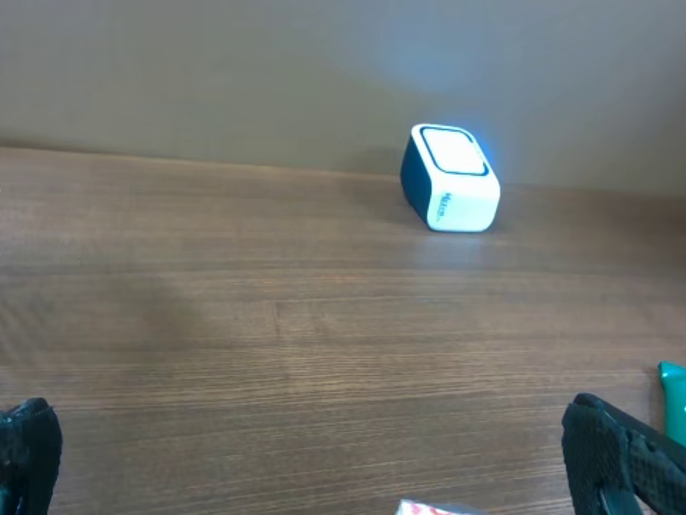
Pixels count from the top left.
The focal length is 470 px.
what's the real distance the point at (365, 494) to the point at (520, 318)
Answer in a sentence.

It's about 9.5 inches.

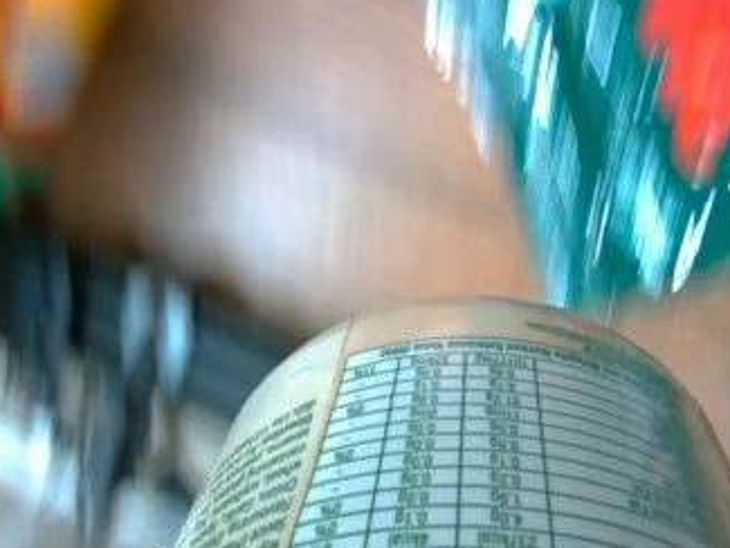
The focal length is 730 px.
what's the real distance the point at (654, 221) to the point at (659, 295)
Answer in a sentence.

It's about 1.3 inches.

